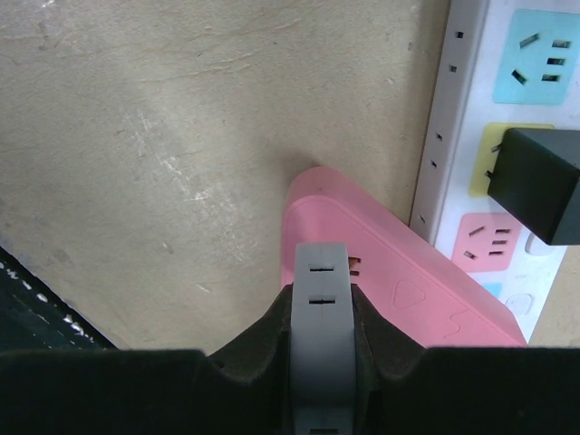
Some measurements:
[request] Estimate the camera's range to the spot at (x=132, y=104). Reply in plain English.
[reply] That's 17.2 centimetres.
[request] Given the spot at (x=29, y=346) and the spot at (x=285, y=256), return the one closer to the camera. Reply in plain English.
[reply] The spot at (x=285, y=256) is closest.
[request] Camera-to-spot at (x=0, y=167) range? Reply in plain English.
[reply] It's roughly 18.0 centimetres from the lens.
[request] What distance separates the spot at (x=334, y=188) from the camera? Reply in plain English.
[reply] Somewhere near 15.4 centimetres.
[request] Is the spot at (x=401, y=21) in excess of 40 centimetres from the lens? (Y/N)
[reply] N.
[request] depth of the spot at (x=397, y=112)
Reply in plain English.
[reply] Looks like 18.1 centimetres.
